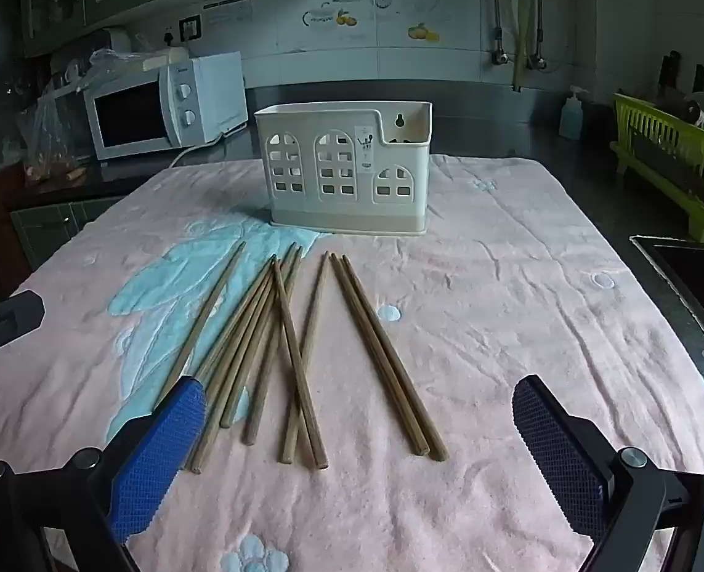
What's the distance from my viewpoint to point [280, 189], in inches? Format: JSON
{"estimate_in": 17}
Roughly how far is point [364, 33] from point [280, 189] in the actual scene, in inches? Format: JSON
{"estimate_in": 35}
Please report the distance between the lens and point [547, 457]. Report lengths in inches. Format: JSON
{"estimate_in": 3}
I'd like to know the distance between point [151, 8] and point [223, 98]. Report lengths in inches. Format: JSON
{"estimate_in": 17}
Distance of point [364, 33] from the lens, in inches? Format: JSON
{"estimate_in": 39}
What distance is point [223, 98] from the camera at, in inches? Format: JSON
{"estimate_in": 37}
How far from the camera would you say point [151, 8] is, in inches? Format: JSON
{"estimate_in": 32}
Camera-to-point [61, 71] range, in inches? Format: JSON
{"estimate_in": 37}
